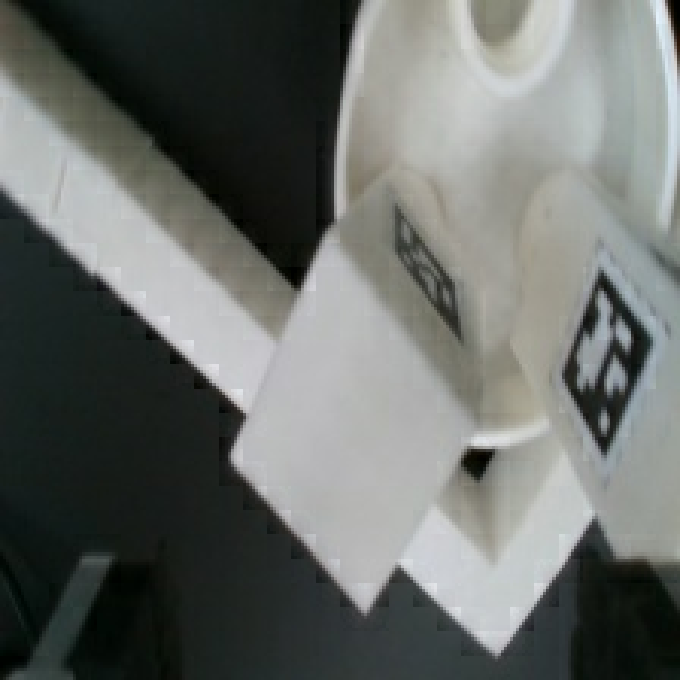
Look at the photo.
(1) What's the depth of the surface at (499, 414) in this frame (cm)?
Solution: The surface at (499, 414) sits about 17.2 centimetres away.
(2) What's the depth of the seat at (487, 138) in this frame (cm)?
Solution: Approximately 16.4 centimetres.
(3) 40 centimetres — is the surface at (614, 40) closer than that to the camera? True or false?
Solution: true
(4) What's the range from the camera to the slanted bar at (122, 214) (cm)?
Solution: The depth is 15.1 centimetres.
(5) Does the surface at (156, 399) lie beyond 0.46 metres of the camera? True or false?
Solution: false
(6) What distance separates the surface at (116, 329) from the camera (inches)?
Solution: Looks like 7.7 inches.
